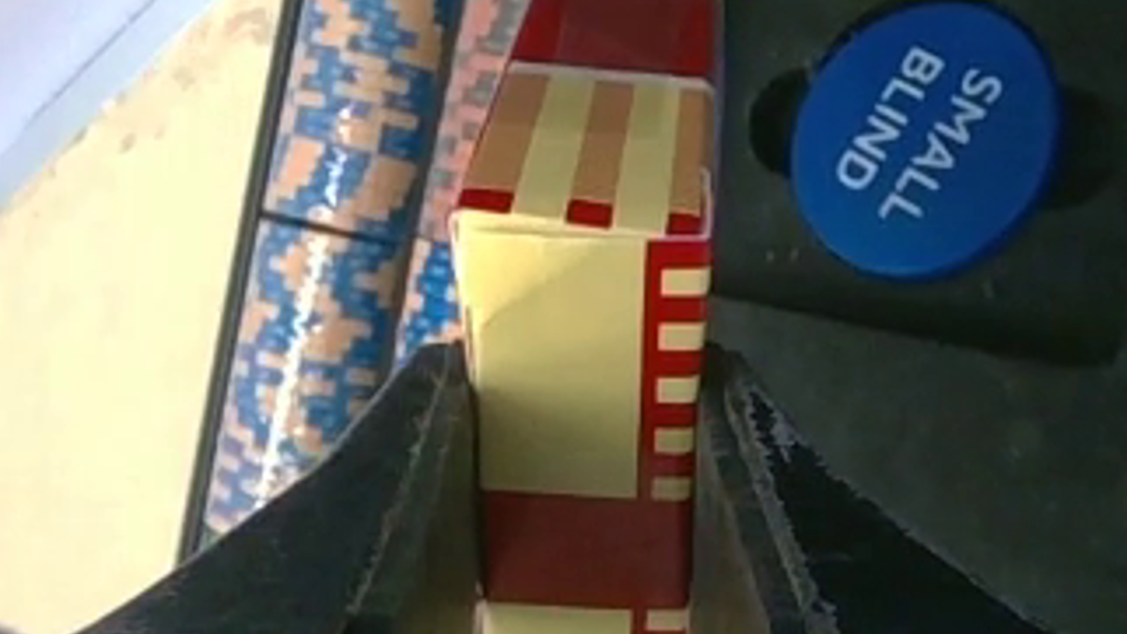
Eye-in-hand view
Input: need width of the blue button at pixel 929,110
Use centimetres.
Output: Something like 4.8 cm.
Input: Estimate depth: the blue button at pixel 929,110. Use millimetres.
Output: Its depth is about 256 mm.
